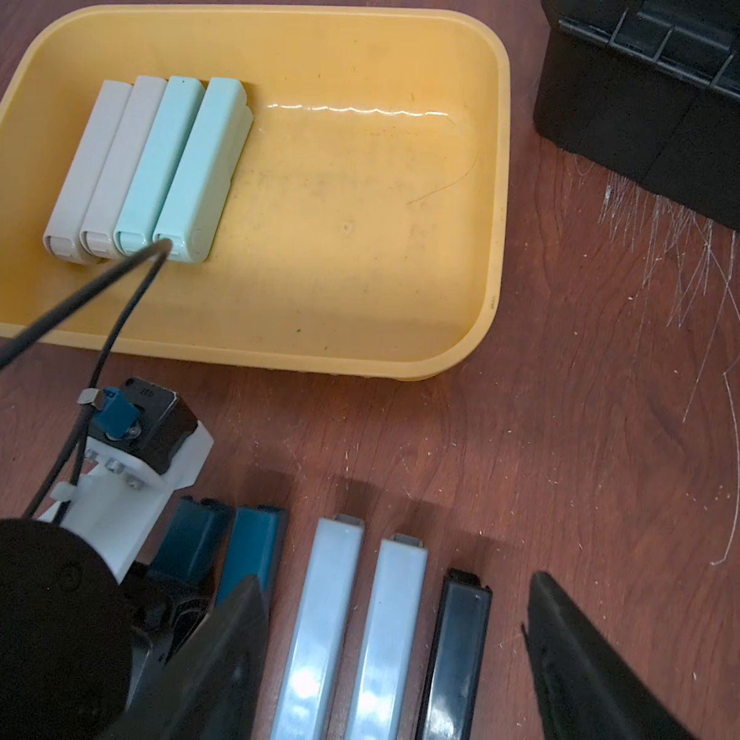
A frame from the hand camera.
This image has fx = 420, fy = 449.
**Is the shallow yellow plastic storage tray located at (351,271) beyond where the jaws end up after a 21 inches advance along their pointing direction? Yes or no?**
No

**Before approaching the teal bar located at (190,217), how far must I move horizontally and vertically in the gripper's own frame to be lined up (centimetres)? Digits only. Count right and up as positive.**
(-15.5, 4.3)

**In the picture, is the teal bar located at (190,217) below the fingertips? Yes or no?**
No

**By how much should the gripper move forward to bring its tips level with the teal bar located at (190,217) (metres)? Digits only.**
0.247

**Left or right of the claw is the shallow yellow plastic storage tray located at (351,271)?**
left

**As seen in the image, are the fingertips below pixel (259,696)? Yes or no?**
No

